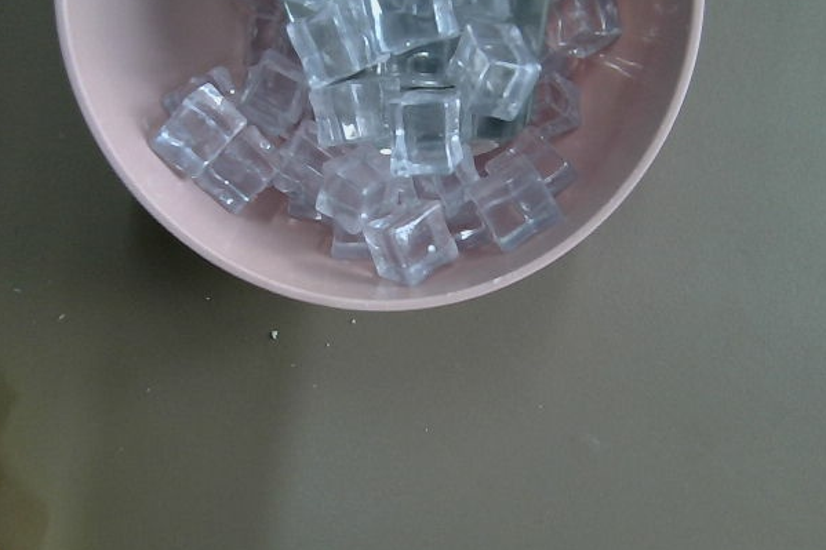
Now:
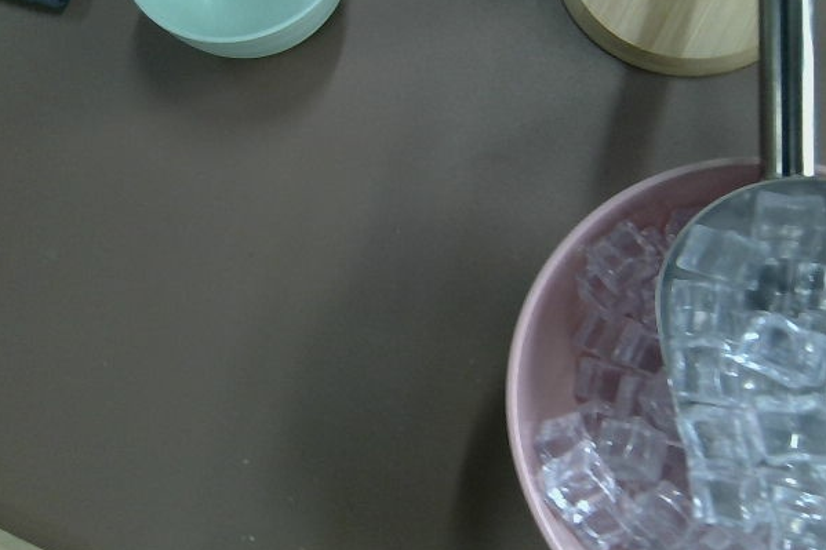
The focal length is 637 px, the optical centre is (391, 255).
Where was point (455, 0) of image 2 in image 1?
out of view
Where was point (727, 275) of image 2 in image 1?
out of view
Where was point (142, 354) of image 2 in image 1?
out of view
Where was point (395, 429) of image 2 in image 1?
[55, 139]
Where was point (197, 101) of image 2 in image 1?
out of view
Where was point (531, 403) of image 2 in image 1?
[154, 54]
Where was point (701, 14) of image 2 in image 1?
out of view
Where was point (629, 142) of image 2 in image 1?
out of view
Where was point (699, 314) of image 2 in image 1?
out of view
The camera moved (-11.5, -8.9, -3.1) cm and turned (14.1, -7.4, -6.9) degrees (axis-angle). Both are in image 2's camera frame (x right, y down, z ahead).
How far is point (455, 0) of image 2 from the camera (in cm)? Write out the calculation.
In image 1: out of view, so can't triangulate
Estimated depth: about 39.6 cm
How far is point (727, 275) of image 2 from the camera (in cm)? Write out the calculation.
In image 1: out of view, so can't triangulate
Estimated depth: about 26.2 cm
